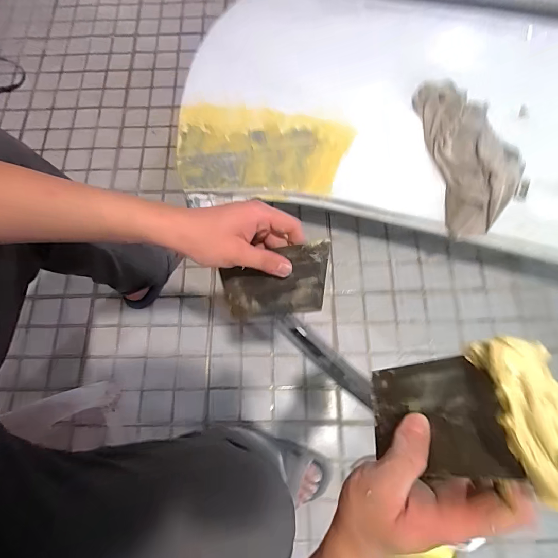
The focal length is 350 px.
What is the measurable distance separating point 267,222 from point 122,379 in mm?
718

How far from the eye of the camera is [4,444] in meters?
0.37

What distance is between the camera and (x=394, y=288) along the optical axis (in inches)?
36.74

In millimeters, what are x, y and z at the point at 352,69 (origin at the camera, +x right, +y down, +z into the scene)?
(280, -794, 1323)

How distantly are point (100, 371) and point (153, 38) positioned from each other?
3.806ft

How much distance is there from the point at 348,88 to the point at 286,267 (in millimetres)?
1275

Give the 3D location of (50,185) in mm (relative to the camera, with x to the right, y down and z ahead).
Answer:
(-207, -85, 318)

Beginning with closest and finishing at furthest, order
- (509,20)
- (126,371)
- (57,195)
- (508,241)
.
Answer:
(57,195)
(508,241)
(126,371)
(509,20)

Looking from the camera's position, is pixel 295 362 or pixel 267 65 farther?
pixel 267 65

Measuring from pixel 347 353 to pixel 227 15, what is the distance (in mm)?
1109

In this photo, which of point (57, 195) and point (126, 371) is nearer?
point (57, 195)

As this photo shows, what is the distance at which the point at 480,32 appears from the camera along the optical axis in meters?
1.19

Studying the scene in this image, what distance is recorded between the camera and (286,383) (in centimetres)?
84.7

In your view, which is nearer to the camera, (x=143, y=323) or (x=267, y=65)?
(x=143, y=323)

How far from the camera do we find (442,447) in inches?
9.09

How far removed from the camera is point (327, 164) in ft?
2.68

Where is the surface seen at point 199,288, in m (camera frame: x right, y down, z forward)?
(-0.212, 0.026, 0.937)

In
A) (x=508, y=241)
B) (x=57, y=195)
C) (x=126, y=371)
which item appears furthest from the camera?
(x=126, y=371)

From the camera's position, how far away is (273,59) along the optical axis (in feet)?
4.25

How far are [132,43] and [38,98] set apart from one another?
38.3 centimetres

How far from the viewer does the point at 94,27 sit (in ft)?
4.22

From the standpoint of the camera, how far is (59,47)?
1.27 meters

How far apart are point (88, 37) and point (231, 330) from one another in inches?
48.66
